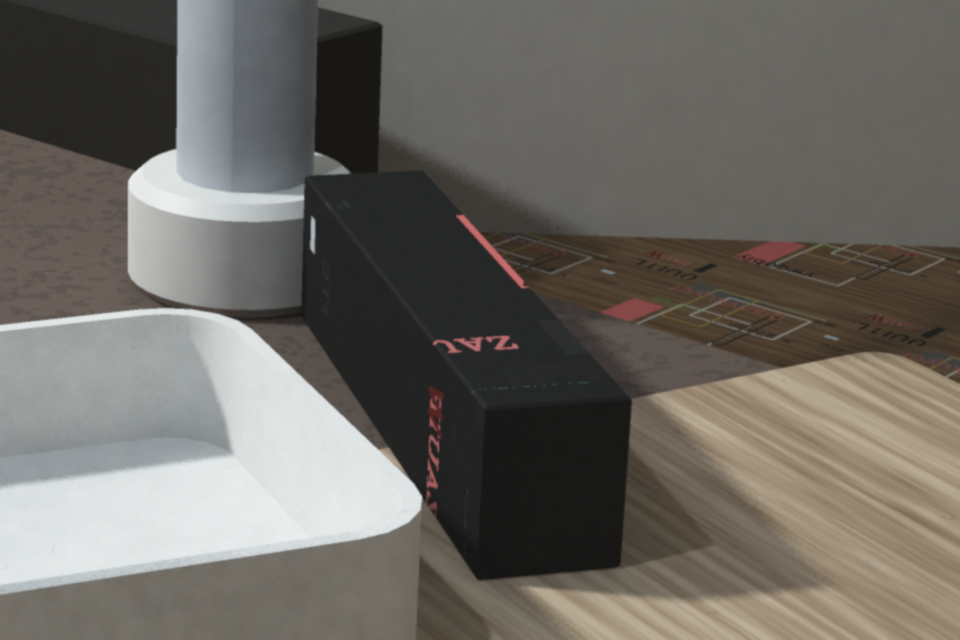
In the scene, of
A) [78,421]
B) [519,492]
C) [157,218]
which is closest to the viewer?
[519,492]

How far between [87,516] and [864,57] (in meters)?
2.709

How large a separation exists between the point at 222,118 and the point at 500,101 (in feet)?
8.222

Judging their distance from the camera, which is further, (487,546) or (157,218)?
(157,218)

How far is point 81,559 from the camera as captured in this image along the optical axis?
2.063 feet

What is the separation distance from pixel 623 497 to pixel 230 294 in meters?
0.189

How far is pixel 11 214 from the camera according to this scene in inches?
34.36

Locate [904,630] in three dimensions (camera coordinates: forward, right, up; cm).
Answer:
(62.0, 9.7, -7.1)

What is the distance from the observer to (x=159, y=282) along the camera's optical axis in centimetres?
79.4

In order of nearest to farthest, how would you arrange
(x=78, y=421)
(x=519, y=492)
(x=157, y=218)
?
(x=519, y=492), (x=78, y=421), (x=157, y=218)

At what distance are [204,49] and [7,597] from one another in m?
0.278

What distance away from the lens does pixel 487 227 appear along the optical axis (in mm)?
3335

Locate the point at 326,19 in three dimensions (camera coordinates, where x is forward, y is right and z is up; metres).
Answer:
(2.822, -0.160, 0.313)

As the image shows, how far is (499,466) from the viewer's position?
2.051ft

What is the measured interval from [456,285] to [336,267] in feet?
0.205

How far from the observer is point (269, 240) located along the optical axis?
782mm

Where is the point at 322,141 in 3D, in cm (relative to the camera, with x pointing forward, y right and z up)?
(279.4, -16.3, 18.4)

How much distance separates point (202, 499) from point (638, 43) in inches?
103.83

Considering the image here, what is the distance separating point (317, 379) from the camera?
75.0 cm

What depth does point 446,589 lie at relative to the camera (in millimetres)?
630

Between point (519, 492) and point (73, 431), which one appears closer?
point (519, 492)

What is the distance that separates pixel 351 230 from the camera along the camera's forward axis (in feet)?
2.406
